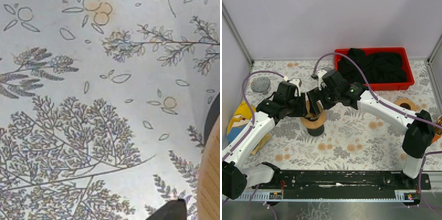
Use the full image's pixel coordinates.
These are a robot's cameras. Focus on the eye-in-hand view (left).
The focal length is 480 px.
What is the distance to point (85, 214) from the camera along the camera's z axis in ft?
1.012

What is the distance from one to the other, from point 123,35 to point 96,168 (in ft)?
0.268

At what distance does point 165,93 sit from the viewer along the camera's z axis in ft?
0.967

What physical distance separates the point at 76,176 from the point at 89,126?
0.104 feet

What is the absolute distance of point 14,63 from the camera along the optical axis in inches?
11.87

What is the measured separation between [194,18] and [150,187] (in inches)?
4.23

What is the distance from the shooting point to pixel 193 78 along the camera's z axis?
29.2 centimetres

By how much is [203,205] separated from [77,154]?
0.515 ft

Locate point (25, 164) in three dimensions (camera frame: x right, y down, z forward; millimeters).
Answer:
(-47, 33, 308)

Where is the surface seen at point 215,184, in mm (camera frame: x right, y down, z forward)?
(34, 24, 154)

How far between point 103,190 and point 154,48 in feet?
0.305

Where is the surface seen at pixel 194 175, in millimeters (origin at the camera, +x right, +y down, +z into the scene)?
(52, 41, 299)

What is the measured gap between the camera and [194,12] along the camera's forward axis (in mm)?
287

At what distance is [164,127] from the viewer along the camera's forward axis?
0.975 feet

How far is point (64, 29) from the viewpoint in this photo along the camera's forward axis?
11.67 inches

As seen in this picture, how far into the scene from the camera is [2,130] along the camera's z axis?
30.7 centimetres

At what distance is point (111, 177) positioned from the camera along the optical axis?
0.304 metres
